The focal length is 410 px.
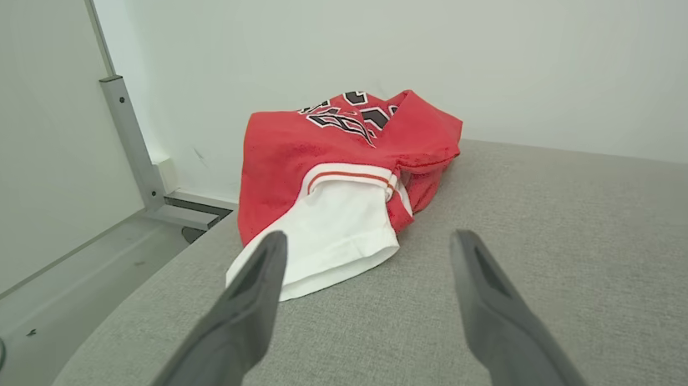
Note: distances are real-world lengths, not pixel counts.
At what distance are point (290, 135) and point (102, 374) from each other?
22.1cm

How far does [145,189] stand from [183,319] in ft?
2.400

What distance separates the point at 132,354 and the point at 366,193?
0.637ft

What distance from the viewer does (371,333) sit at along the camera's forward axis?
25.0 cm

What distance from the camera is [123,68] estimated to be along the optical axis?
91.0 centimetres

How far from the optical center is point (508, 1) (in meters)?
0.595

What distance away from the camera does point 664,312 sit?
0.757 ft

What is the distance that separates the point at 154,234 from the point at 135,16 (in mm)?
483

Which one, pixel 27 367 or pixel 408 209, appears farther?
pixel 27 367

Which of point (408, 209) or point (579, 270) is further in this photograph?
point (408, 209)

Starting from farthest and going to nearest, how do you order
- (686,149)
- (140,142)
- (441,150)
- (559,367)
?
1. (140,142)
2. (686,149)
3. (441,150)
4. (559,367)

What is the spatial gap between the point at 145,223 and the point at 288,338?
846 millimetres

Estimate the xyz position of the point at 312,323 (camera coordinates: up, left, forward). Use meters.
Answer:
(-0.087, 0.021, 0.264)

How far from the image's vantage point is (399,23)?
26.42 inches

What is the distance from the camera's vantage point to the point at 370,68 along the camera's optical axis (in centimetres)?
72.0

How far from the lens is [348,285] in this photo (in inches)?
11.29

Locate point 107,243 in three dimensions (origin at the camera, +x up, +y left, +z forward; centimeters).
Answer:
(-11.2, 52.3, 89.9)

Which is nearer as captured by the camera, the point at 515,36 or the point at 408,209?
the point at 408,209

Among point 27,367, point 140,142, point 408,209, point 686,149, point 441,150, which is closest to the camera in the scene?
point 408,209

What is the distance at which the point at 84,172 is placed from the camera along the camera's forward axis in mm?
819

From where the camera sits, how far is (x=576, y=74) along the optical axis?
59.2 cm

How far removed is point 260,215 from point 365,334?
0.494 ft

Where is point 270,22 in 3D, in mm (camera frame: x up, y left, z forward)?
(306, 131, 762)
